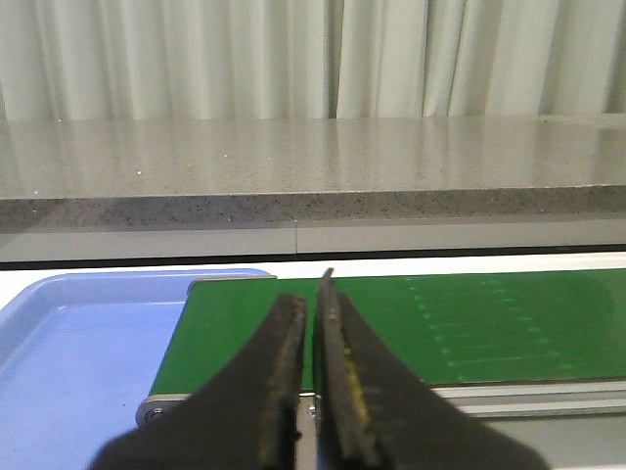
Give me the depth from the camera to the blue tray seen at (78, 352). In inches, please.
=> 17.7 inches.
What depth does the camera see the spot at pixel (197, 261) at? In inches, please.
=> 24.9 inches.
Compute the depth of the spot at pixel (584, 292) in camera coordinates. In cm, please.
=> 41.1 centimetres.
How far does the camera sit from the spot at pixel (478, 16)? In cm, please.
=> 114.1 centimetres.
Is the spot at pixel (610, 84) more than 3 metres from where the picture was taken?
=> Nope.
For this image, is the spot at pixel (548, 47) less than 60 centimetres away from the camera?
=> Nope.
